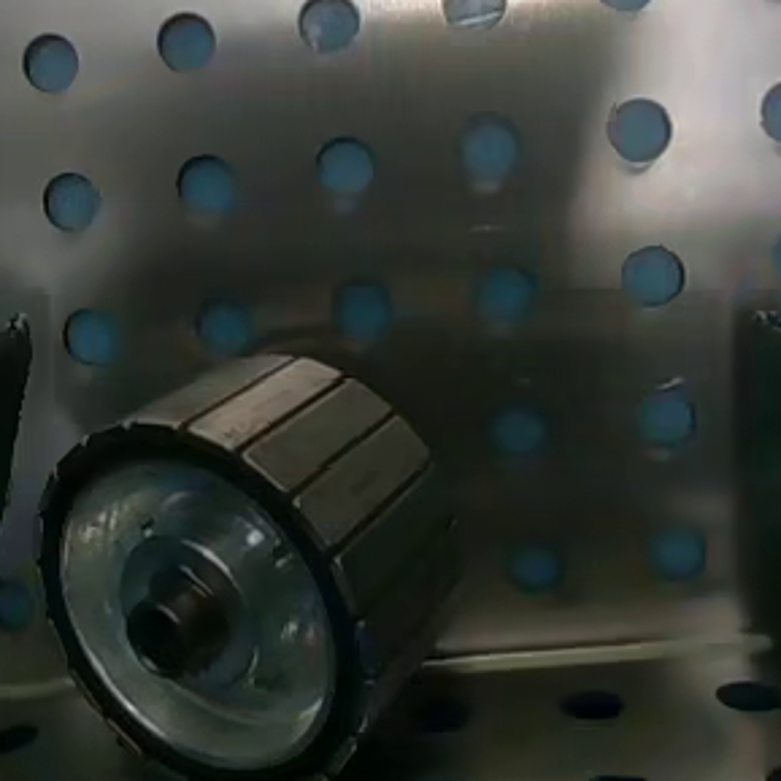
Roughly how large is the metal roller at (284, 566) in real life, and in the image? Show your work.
Physical size ≈ 3.9 cm
Opposite edges: (76, 678), (438, 484)
Size in the image = sqrt((438 - 76)^2 + (678 - 484)^2) = 411 px
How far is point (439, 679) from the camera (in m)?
0.106
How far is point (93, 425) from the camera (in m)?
0.114
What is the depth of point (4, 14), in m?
0.110
